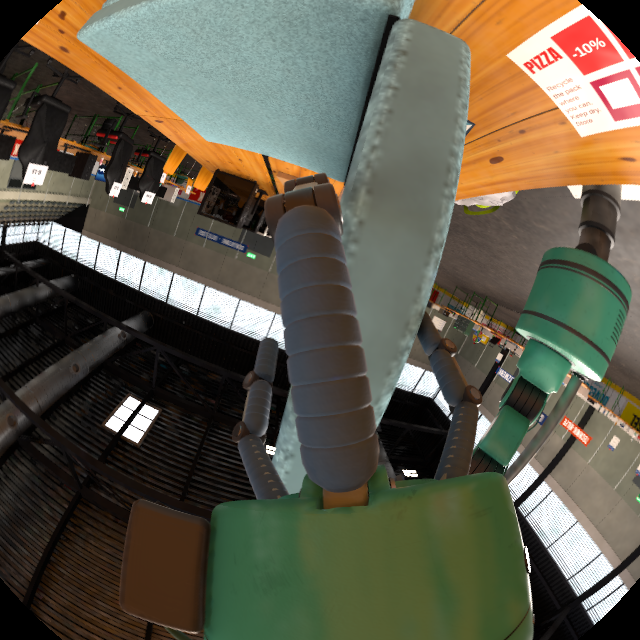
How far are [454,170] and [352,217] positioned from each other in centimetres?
8.1

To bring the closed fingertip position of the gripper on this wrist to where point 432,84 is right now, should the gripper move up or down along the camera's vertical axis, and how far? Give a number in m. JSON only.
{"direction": "up", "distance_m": 0.153}

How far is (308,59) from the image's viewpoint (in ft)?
0.659

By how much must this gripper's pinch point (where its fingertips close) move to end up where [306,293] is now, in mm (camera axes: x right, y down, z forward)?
(-14, 14, -129)

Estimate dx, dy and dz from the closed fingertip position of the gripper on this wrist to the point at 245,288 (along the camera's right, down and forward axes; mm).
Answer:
(-3974, -1657, 12522)

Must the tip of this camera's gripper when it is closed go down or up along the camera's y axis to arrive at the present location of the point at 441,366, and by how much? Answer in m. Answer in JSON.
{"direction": "down", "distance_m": 0.049}

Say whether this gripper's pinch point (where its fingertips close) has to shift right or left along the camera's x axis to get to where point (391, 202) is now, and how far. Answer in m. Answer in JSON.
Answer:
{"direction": "right", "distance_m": 0.032}

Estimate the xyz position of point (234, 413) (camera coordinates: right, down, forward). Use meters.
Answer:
(-4.487, 4.907, 11.835)

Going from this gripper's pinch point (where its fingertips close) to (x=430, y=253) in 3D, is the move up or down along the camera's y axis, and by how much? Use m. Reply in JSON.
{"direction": "up", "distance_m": 0.023}

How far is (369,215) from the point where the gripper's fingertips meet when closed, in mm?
60

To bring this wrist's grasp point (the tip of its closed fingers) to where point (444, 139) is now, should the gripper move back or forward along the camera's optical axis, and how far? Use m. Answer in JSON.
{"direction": "back", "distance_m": 0.054}

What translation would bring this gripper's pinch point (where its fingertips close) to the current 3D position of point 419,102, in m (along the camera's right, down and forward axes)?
(0.058, -0.131, -0.061)

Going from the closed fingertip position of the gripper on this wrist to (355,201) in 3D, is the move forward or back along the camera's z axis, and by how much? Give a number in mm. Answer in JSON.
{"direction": "back", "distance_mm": 38}

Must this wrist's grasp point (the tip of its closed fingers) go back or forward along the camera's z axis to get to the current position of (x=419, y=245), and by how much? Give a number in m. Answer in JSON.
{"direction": "back", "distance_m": 0.034}

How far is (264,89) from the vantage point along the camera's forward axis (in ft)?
0.992

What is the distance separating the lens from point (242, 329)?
44.033 feet

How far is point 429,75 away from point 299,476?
34.6cm

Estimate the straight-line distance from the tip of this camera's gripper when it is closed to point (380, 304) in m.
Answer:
0.037

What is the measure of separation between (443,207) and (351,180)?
0.202ft

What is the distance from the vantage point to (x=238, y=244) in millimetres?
9336
